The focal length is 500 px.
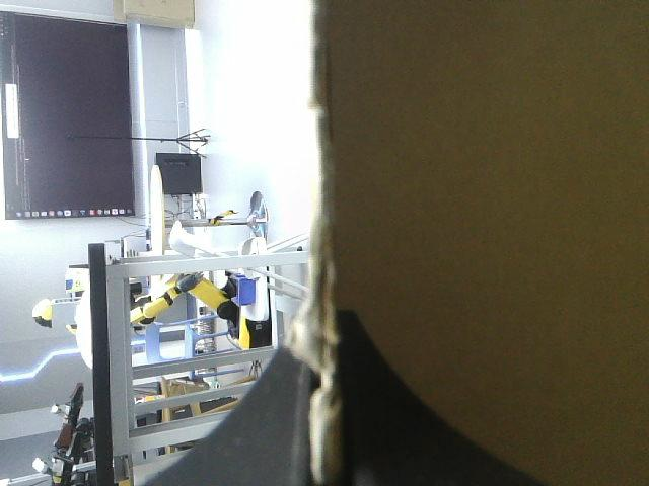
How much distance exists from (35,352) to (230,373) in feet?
5.795

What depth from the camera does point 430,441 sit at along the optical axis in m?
0.067

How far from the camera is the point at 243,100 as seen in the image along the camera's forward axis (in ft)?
13.191

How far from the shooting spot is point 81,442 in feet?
6.783

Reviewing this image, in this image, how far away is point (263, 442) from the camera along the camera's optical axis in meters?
0.068

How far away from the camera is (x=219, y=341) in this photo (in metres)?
4.814

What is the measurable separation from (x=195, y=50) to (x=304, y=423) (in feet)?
18.575

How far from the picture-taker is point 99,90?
503.5 centimetres

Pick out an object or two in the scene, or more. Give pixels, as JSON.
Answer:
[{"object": "board wall", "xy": [487, 203]}]

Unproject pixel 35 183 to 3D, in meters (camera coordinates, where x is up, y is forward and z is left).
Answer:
(0.323, 4.779, 2.681)

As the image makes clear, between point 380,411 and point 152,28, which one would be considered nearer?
point 380,411

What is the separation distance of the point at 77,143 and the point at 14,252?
3.843ft

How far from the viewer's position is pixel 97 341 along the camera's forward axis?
1.530 m

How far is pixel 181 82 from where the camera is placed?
17.333ft

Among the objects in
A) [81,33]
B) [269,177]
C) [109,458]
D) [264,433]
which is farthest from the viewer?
[81,33]

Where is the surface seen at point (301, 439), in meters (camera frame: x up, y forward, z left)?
(-0.030, 0.069, 0.003)

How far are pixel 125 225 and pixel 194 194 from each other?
729mm

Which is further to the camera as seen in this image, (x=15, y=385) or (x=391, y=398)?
(x=15, y=385)
